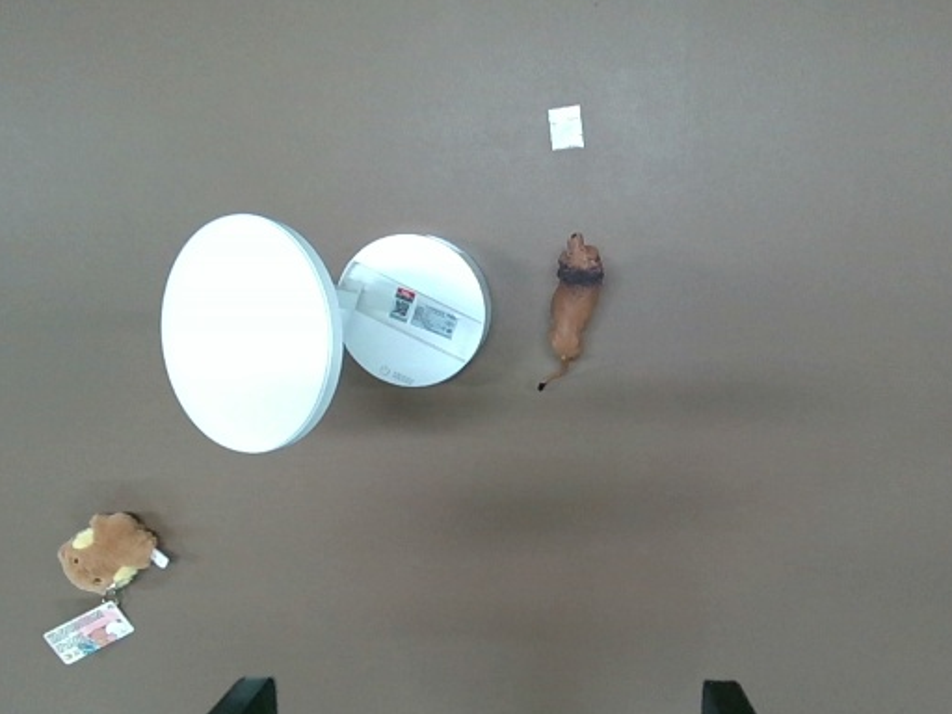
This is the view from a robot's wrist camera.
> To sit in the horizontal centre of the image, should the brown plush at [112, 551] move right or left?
Right.
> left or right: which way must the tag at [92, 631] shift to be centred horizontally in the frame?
Right.
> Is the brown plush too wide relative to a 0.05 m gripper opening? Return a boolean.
True
